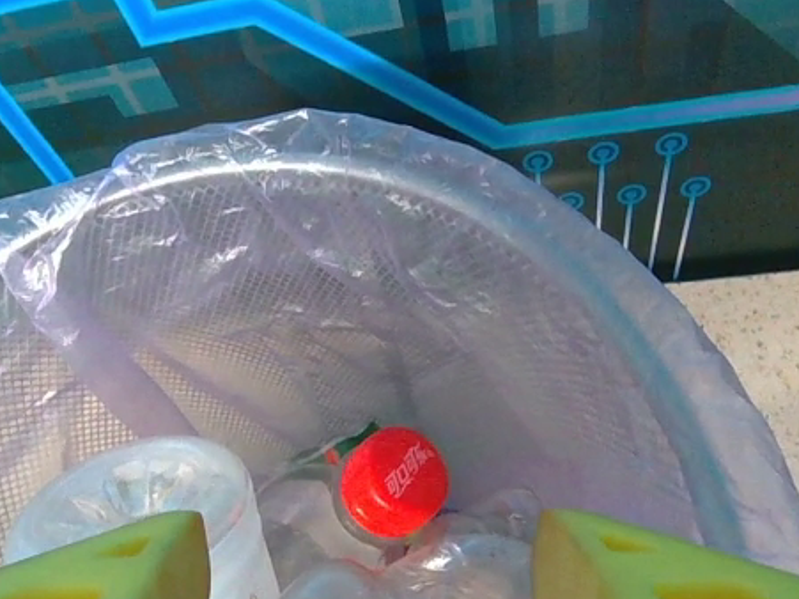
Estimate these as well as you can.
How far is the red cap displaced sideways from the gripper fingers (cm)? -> Best guess: 0.9 cm right.
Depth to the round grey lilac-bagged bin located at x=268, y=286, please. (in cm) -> I'd estimate 26.7 cm.
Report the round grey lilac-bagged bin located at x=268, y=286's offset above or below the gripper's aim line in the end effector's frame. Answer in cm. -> Shift 4.5 cm down.
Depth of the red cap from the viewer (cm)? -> The red cap sits about 20.4 cm away.
